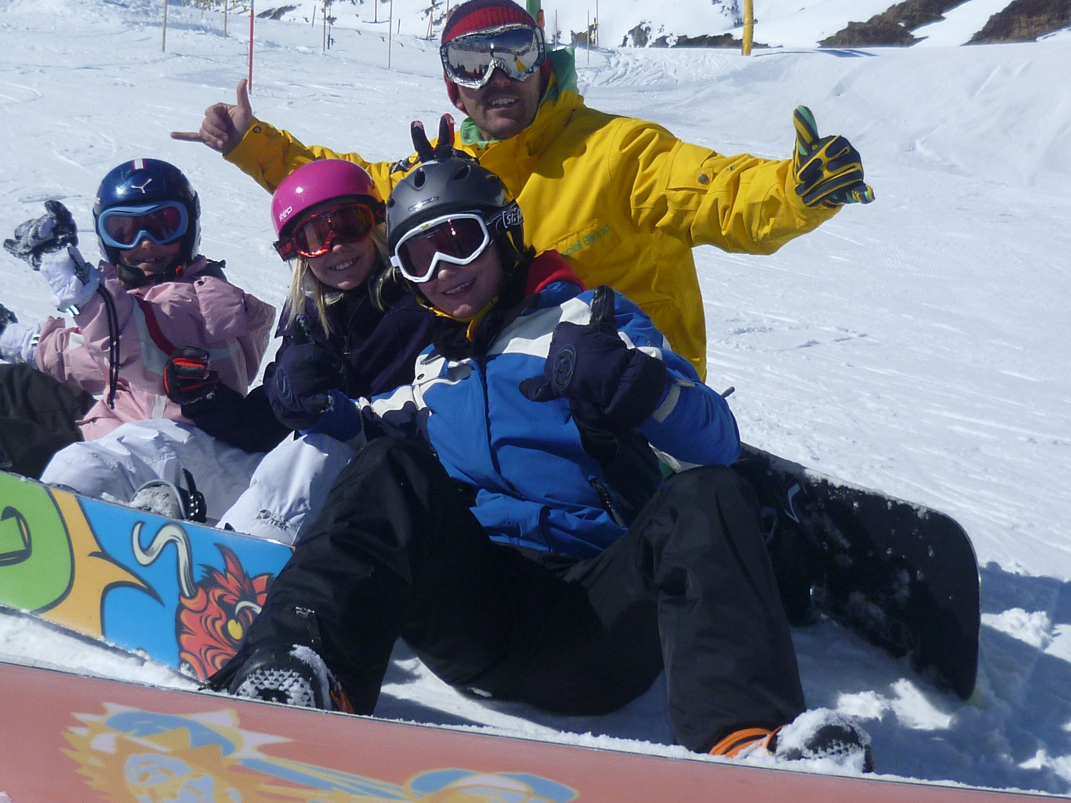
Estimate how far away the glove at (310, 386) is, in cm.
236.0
